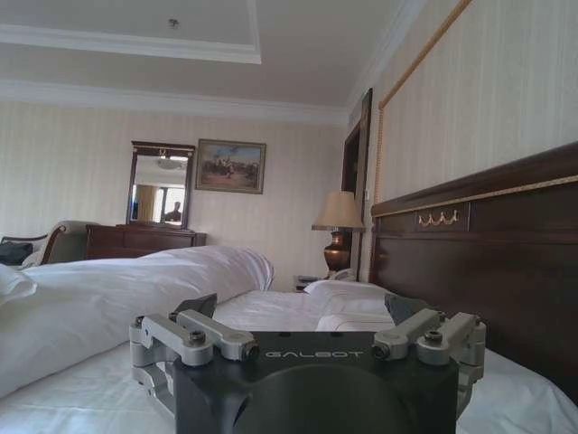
Locate any pillows with one point. -> (348, 291)
How far from the camera would you say the spot at pixel (507, 139) is? In metres, please. No need to be exact. Number only. -> 1.1
